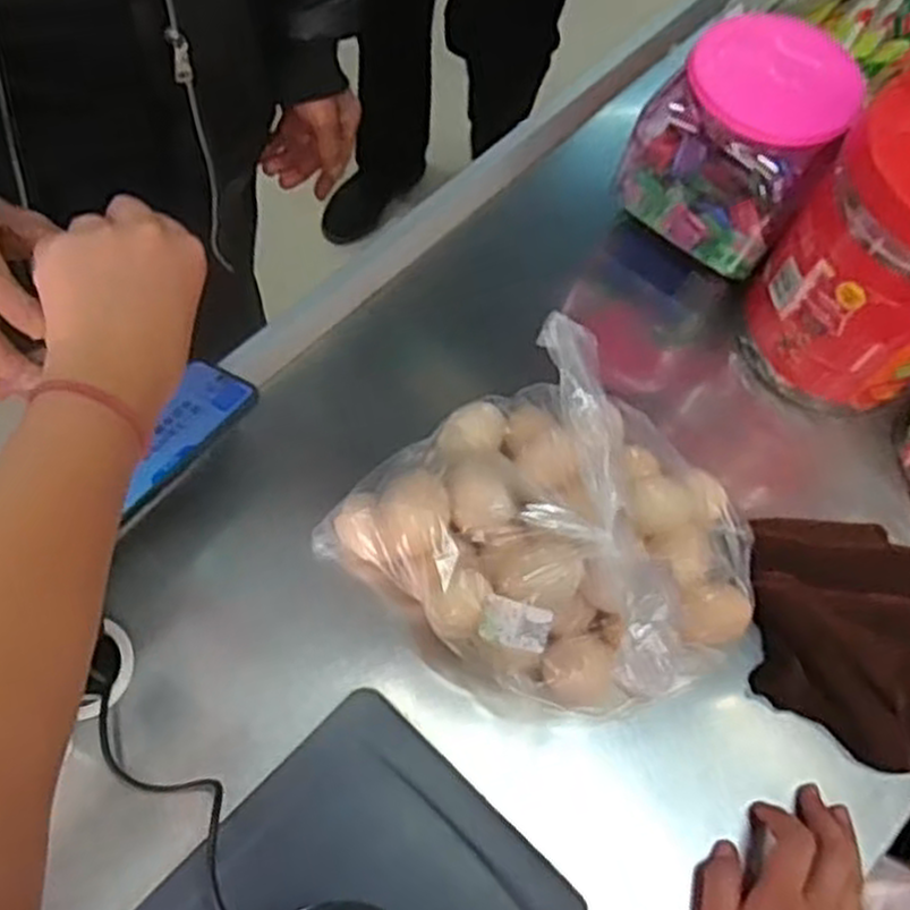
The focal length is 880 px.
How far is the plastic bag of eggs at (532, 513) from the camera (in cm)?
57.6
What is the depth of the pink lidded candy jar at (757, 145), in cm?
65.3
